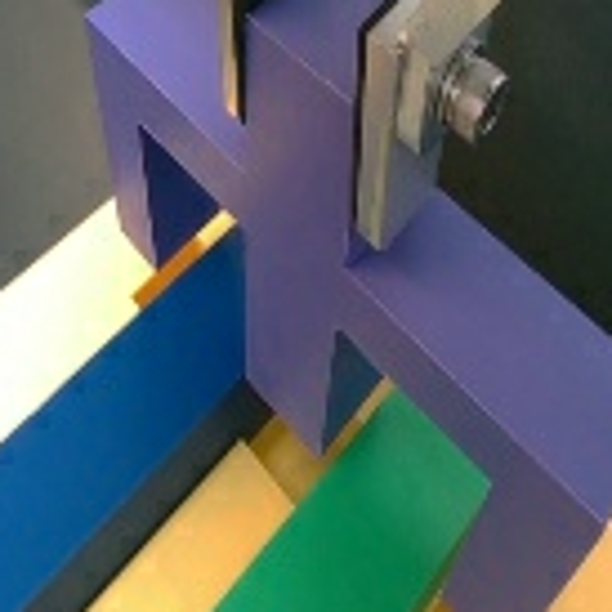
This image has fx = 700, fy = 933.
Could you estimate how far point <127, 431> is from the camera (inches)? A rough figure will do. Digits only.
8
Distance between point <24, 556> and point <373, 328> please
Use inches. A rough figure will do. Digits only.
4
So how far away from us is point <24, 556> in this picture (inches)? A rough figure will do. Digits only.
8
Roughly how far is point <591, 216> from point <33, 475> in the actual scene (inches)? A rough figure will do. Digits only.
9
